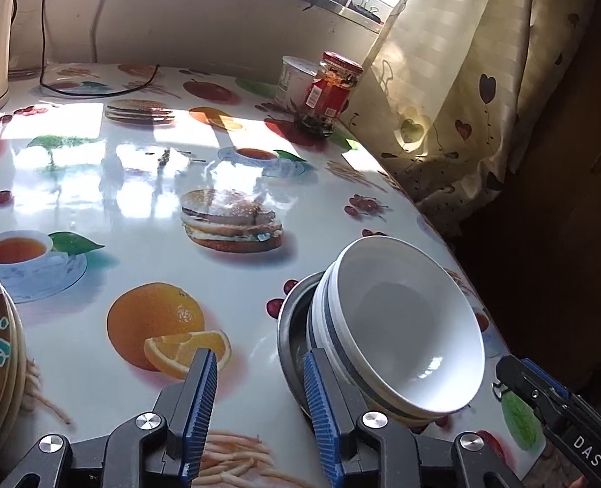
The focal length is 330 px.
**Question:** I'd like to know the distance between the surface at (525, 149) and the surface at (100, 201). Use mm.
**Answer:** It's about 1107 mm.

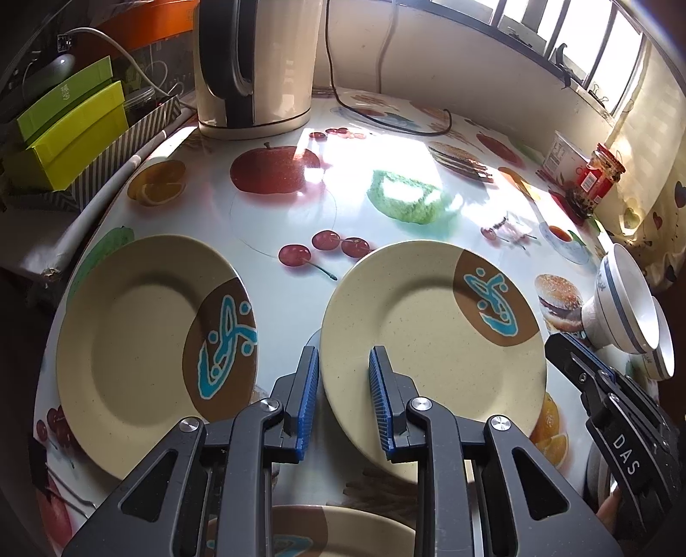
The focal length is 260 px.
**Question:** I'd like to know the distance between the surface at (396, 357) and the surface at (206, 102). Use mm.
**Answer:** It's about 302 mm.

